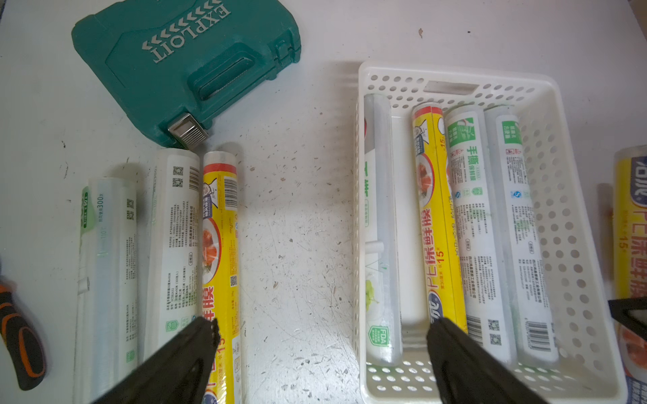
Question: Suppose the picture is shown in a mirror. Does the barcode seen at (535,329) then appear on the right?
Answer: no

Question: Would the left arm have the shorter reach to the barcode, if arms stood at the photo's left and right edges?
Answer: no

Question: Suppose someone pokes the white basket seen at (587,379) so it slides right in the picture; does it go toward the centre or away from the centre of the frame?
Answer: away from the centre

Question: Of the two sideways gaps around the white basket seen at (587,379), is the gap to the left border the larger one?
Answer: yes

